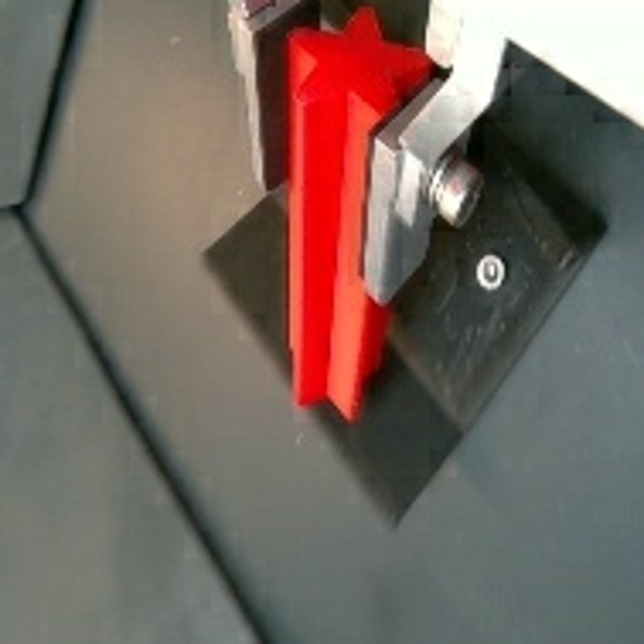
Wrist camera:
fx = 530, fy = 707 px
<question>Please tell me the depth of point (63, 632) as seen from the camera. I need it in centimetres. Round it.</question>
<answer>29 centimetres.</answer>
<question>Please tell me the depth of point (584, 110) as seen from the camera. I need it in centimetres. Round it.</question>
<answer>18 centimetres.</answer>
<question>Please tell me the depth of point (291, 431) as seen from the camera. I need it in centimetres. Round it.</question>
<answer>27 centimetres.</answer>
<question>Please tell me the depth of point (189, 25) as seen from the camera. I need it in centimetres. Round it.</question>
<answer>27 centimetres.</answer>
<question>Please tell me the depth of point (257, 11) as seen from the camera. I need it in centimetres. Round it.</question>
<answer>13 centimetres.</answer>
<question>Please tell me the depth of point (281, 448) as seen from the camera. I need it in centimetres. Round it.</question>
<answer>27 centimetres.</answer>
